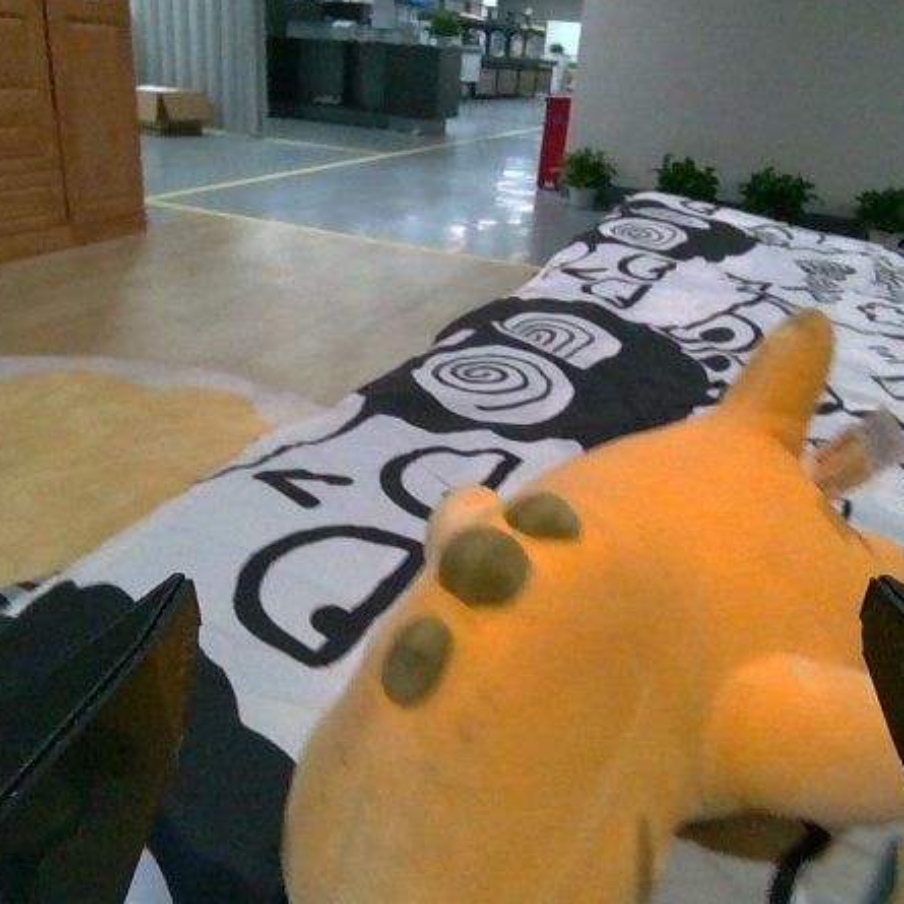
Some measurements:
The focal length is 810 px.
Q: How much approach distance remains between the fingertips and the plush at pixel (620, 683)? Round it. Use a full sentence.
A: Along the gripper's pointing direction, the plush at pixel (620, 683) lies ahead of the fingertips by 7 centimeters.
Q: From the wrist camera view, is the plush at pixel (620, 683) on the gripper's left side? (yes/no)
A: no
